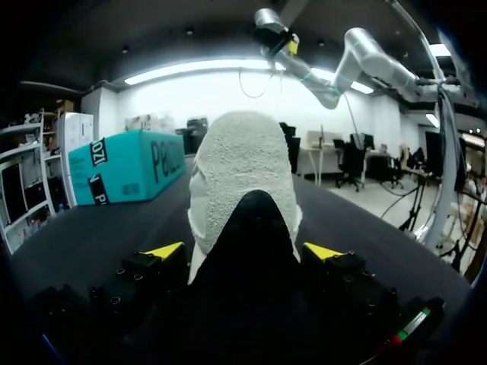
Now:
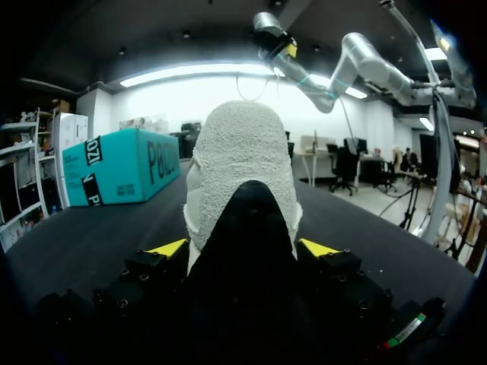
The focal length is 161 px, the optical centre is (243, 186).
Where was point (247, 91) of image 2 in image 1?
[253, 86]
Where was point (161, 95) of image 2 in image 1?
[166, 92]
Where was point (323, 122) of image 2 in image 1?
[328, 117]
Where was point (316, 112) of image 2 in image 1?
[321, 108]
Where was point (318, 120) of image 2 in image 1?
[323, 116]
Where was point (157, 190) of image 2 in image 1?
[161, 188]
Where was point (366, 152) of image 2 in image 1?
[373, 148]
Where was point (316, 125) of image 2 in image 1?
[322, 120]
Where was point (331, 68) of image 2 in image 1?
[335, 64]
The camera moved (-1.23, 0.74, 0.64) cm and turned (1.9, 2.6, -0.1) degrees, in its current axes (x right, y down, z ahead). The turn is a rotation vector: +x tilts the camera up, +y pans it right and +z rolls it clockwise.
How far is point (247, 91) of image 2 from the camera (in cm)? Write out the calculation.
Same point in image 1: (253, 86)
Lens distortion: too large to triangulate
Depth ≈ 293.2 cm
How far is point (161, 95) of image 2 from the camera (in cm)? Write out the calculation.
Same point in image 1: (166, 92)
Lens distortion: too large to triangulate
Depth ≈ 265.4 cm
